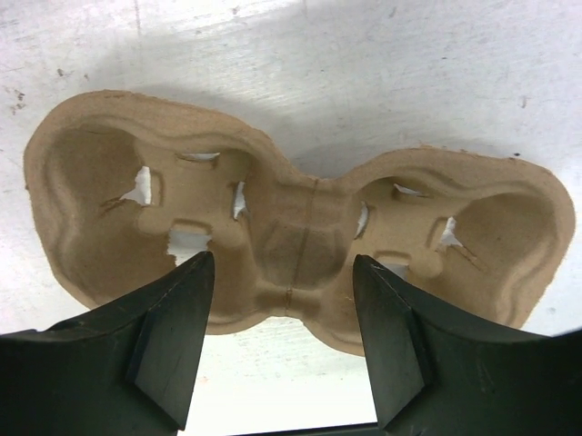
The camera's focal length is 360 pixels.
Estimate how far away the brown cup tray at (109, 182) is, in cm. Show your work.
True size ≈ 20.9 cm
Edges: (27, 188), (551, 279)
Size in pixels = sqrt((551 - 27)^2 + (279 - 188)^2) = 532 px
Distance from the camera = focal length * true size / size in pixels = 360 * 20.9 / 532 = 14.1 cm
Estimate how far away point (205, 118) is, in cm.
12.2
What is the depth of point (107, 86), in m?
0.159
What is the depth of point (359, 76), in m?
0.154
